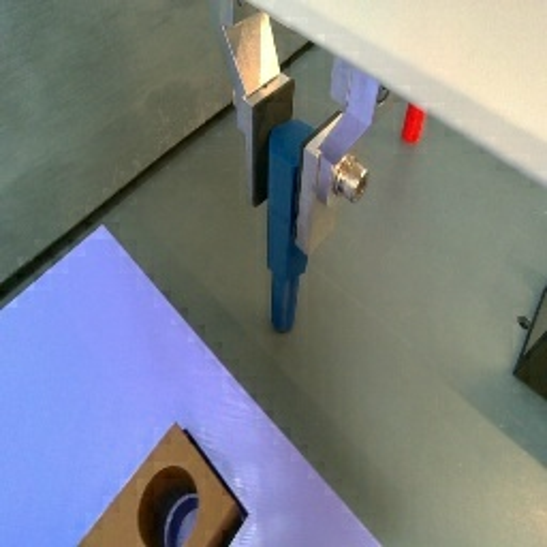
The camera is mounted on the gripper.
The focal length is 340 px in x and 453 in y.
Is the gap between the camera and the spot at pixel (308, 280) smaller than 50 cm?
yes

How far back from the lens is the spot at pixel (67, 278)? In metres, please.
It's about 0.163 m away.

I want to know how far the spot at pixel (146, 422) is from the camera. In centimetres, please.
Depth: 12.9 cm.

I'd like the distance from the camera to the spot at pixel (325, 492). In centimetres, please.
It's 11.5 cm away.

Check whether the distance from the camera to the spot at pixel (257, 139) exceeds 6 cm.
yes

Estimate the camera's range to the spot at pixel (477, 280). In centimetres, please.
I'd say 22.0 cm.

